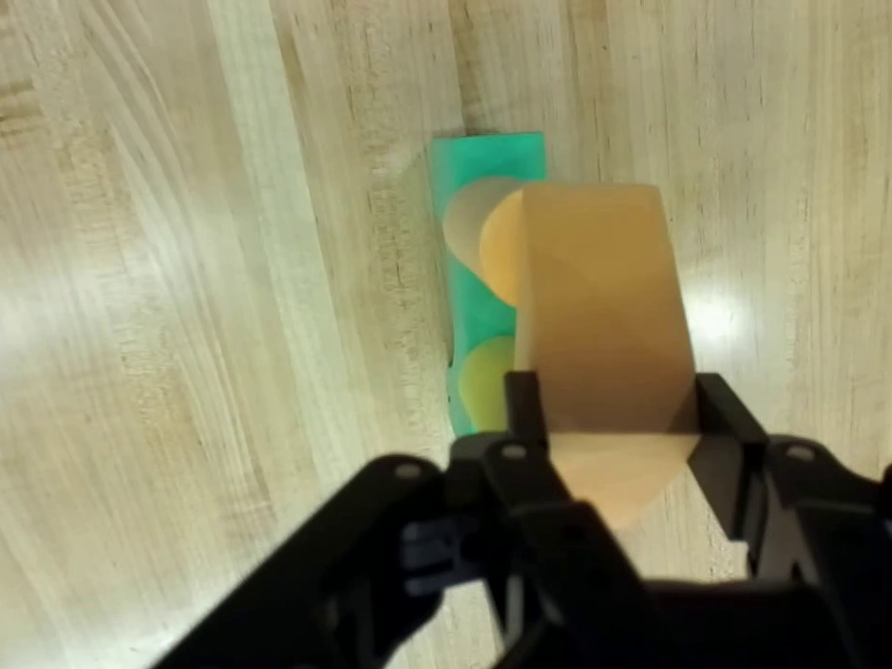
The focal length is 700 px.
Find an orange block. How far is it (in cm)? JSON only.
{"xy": [608, 332], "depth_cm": 17.1}
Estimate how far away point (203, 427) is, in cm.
35.7
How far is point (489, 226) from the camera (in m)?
0.20
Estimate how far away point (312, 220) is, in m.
0.34
